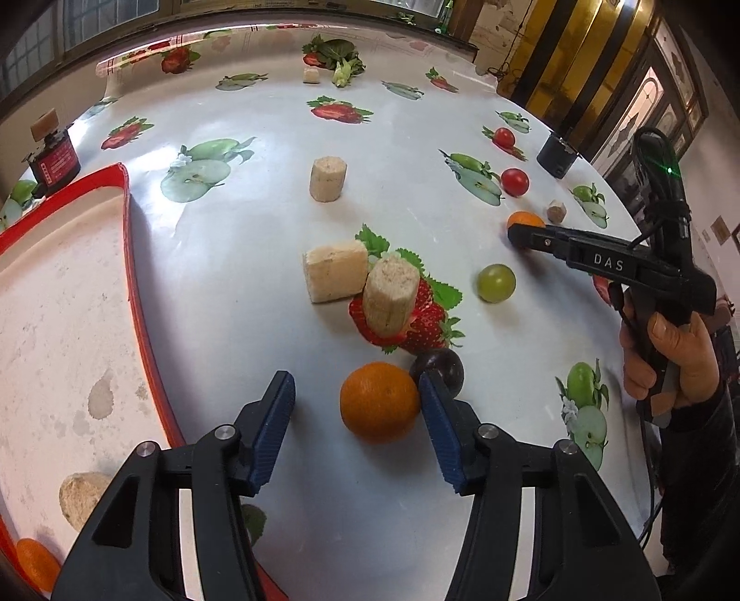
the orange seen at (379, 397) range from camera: 4 in
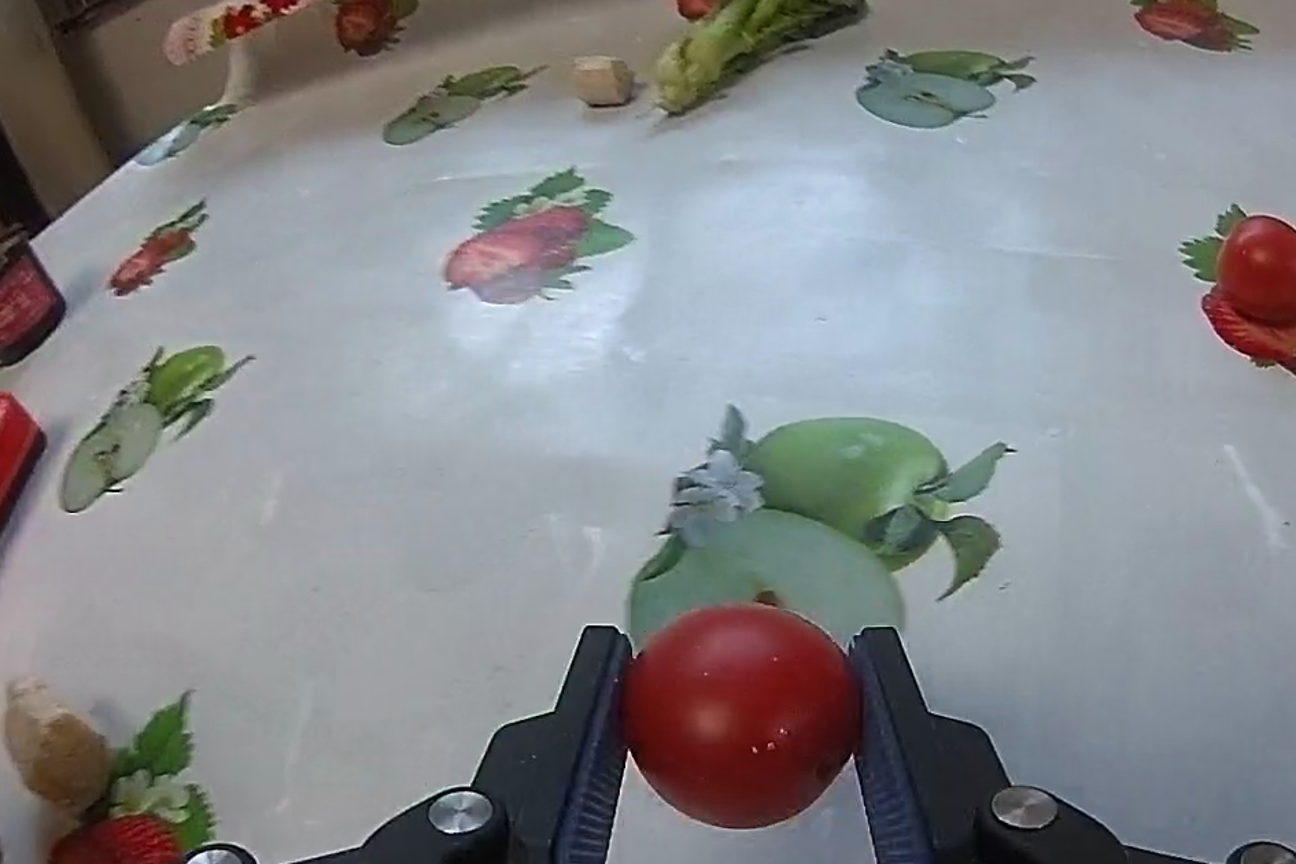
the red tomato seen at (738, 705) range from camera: 4 in
